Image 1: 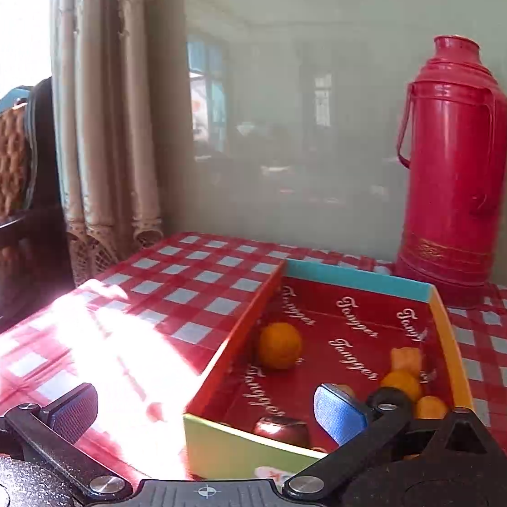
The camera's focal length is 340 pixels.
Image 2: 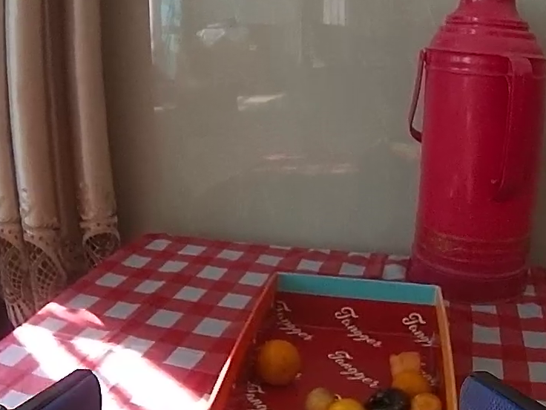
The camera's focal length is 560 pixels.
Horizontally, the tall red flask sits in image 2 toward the right.
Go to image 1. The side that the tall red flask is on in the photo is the right.
